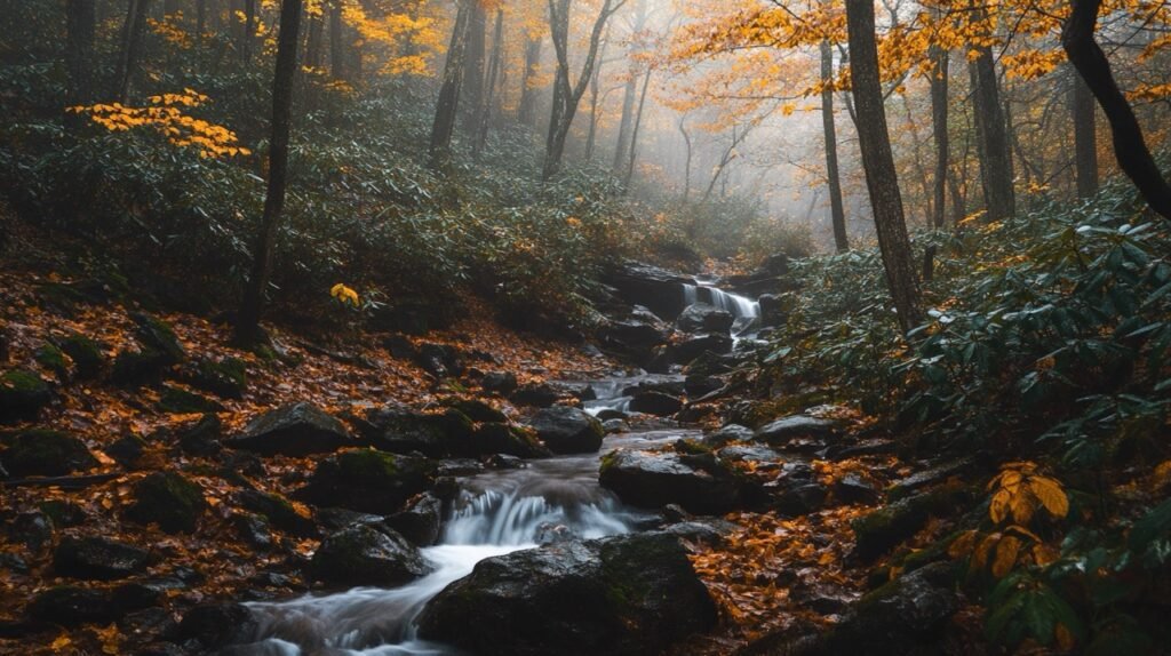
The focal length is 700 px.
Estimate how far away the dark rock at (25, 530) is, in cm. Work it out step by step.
Endpoints: (3, 530), (53, 530)
Real size ≈ 32.9 cm
Apparent size = 53 − 3 = 50 px
Distance = focal length × real size ÷ apparent size = 700 × 32.9 ÷ 50 = 460.6 cm
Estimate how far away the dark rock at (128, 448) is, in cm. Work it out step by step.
Endpoints: (109, 444), (139, 461)
Real size ≈ 29.5 cm
Apparent size = √((139 − 109)² + (461 − 444)²) = 34 px
Distance = focal length × real size ÷ apparent size = 700 × 29.5 ÷ 34 = 607.4 cm
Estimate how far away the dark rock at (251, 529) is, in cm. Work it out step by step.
Endpoints: (244, 513), (263, 549)
Real size ≈ 32.1 cm
Apparent size = √((263 − 244)² + (549 − 513)²) = 41 px
Distance = focal length × real size ÷ apparent size = 700 × 32.1 ÷ 41 = 548.0 cm
